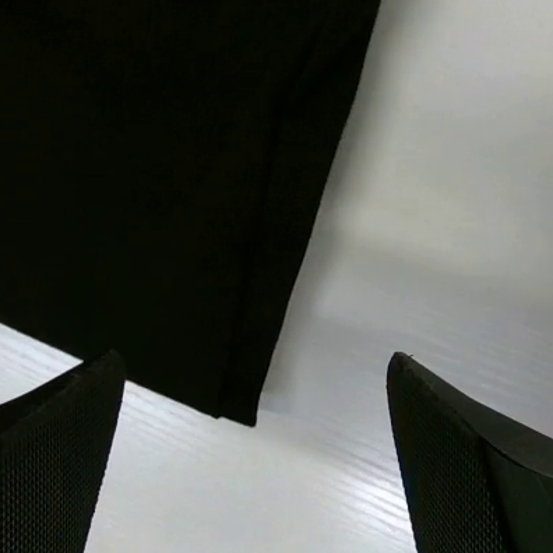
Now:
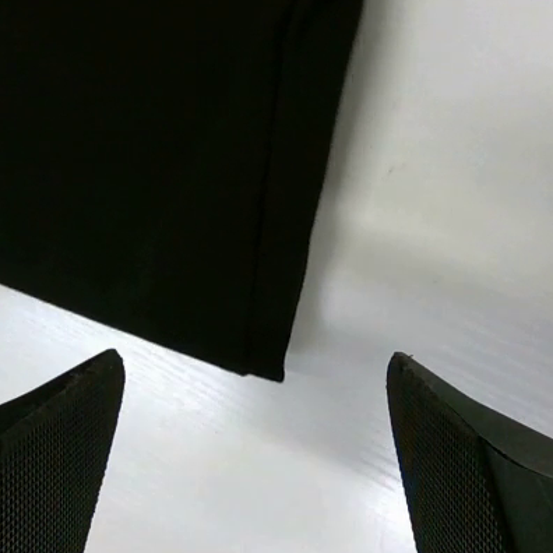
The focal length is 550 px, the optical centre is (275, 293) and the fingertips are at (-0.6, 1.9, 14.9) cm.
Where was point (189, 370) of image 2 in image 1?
[162, 411]
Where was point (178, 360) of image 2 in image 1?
[152, 399]
